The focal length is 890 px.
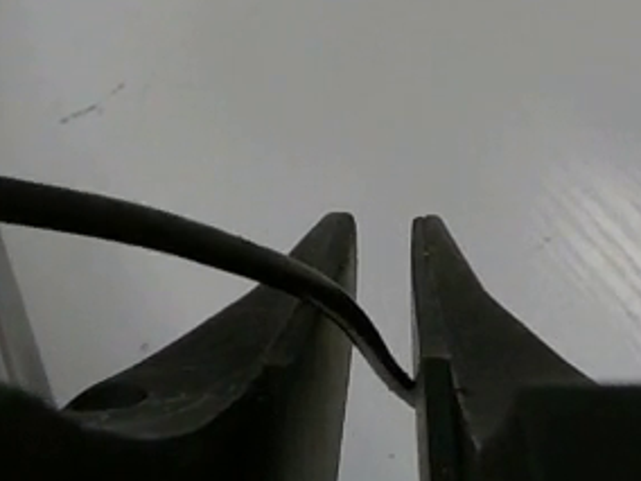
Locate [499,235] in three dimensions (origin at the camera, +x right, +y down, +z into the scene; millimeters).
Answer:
(58, -1, 284)

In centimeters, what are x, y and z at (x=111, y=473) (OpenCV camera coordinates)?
(-1.0, 1.1, 4.7)

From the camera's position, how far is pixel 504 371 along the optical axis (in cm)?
8.4

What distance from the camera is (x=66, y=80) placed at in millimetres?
459

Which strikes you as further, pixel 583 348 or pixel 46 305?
pixel 46 305

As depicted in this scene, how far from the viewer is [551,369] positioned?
0.08m

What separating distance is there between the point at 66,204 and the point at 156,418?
27mm

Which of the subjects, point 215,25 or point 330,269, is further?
point 215,25

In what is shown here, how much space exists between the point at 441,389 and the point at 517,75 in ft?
0.79

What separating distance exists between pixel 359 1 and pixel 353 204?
0.09m

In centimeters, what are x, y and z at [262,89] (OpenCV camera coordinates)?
(-2.4, -6.4, 37.4)

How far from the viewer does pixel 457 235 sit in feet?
0.96

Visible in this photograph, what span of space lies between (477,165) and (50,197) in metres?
0.23

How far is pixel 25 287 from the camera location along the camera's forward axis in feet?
1.35

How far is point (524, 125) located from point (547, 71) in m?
0.02

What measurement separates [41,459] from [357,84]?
31.2 cm

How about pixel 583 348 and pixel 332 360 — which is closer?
pixel 332 360

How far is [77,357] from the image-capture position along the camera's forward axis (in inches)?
14.80

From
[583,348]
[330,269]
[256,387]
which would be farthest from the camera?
[583,348]

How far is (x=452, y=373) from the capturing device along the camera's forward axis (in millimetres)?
83

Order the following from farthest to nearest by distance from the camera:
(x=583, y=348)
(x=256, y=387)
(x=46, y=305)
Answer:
(x=46, y=305)
(x=583, y=348)
(x=256, y=387)

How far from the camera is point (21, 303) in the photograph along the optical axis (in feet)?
1.36

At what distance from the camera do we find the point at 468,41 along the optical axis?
0.32 meters
